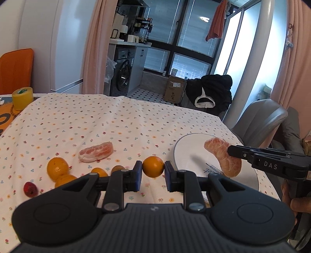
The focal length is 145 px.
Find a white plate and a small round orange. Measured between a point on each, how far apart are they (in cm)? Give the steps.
White plate: pixel (186, 147), depth ≈ 30.6 cm
Small round orange: pixel (152, 169), depth ≈ 14.2 cm
Gap across the image ≈ 7.1 cm
Depth gap = 30.6 - 14.2 = 16.4 cm
Distance = √(gap across the image² + depth gap²) = √(7.1² + 16.4²) = 17.9 cm
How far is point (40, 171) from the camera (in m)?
0.187
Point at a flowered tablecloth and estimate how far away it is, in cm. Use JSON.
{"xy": [116, 121], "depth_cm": 37.6}
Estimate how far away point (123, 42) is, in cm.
138.8
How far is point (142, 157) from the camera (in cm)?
28.1
